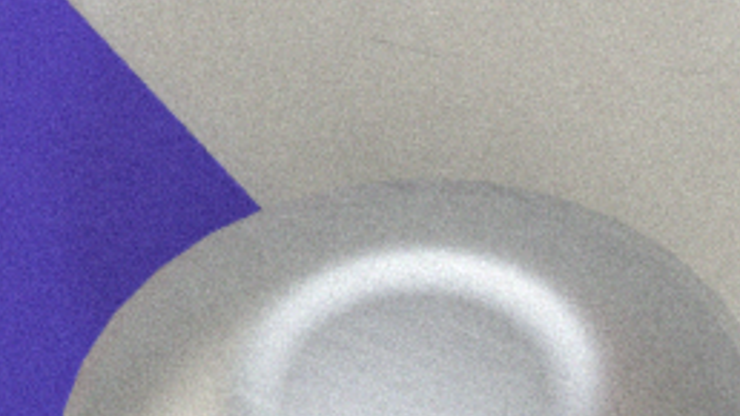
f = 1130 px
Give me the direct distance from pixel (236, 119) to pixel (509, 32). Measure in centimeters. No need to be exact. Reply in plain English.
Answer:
Estimated: 6 cm.
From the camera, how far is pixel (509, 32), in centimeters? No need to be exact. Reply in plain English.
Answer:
Roughly 21 cm from the viewpoint.
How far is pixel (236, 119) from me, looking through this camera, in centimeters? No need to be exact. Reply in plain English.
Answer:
Its depth is about 22 cm.
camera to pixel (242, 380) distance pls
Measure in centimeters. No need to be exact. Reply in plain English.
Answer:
Roughly 25 cm.
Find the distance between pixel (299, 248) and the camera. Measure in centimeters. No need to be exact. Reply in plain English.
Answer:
It's about 22 cm away.
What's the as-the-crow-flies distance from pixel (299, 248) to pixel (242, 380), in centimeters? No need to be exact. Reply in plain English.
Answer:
4 cm or so.
